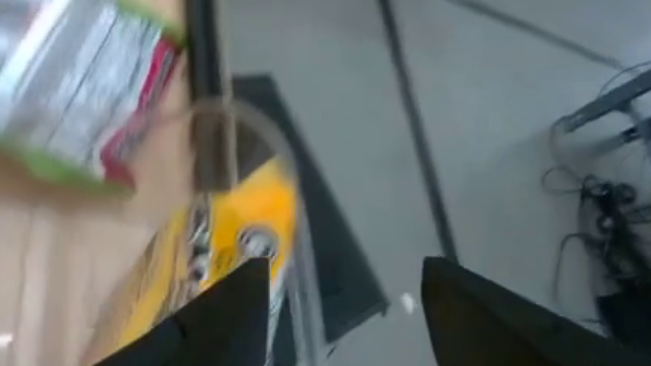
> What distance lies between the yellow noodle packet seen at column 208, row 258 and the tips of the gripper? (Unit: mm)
68 mm
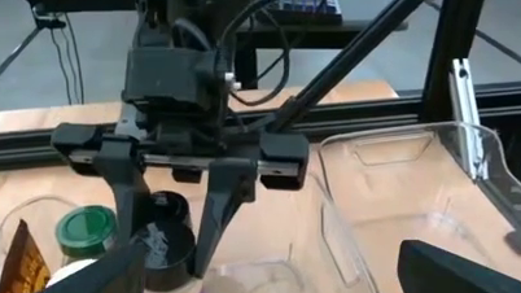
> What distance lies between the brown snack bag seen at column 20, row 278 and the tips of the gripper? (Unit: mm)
221 mm
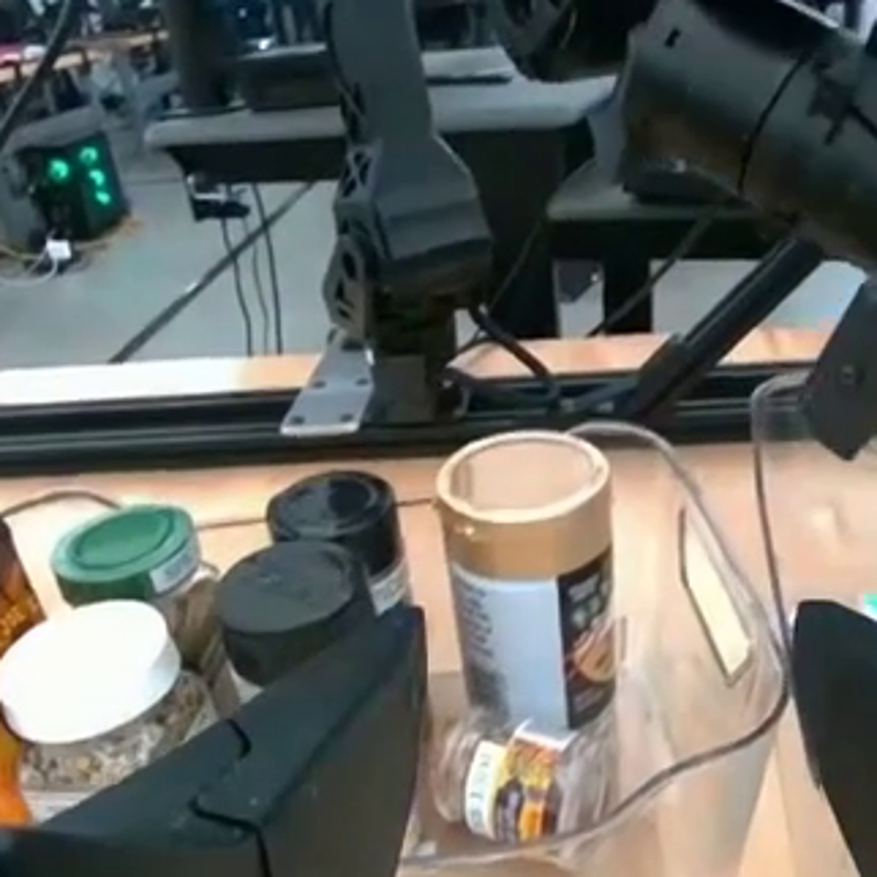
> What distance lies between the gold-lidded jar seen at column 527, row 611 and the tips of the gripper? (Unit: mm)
179 mm
